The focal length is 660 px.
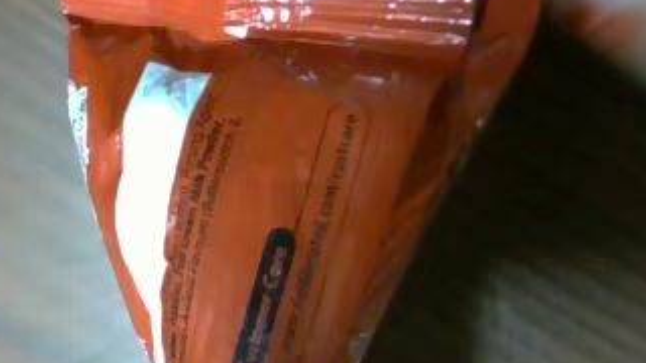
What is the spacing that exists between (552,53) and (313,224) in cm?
4.6

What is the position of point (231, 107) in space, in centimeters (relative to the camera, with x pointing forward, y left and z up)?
(7.2, 1.0, 0.8)

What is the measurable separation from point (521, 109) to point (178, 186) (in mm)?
51

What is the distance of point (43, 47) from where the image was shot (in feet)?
0.369

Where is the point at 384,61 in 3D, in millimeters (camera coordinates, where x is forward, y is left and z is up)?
(72, -6, 13)

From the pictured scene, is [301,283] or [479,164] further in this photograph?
[479,164]

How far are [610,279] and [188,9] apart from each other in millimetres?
72

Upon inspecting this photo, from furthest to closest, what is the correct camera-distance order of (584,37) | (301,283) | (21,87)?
(21,87), (584,37), (301,283)

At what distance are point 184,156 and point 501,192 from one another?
0.168 ft

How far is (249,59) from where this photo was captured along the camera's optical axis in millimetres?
74

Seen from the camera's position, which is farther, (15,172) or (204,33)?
(15,172)

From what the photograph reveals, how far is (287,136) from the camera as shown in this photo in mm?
69

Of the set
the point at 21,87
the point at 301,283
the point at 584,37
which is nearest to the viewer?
the point at 301,283

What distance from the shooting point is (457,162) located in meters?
0.075

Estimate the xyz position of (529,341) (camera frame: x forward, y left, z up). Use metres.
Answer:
(0.109, -0.033, -0.026)

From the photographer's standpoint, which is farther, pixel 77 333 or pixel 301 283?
pixel 77 333

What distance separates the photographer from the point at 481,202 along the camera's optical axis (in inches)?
4.06

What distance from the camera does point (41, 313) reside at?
0.441 feet

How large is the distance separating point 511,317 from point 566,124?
0.032m

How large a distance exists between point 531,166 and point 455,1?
0.037 meters

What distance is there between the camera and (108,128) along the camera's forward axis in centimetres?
7.7

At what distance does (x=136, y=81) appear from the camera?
77 mm

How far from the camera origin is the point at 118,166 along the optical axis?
0.076 metres
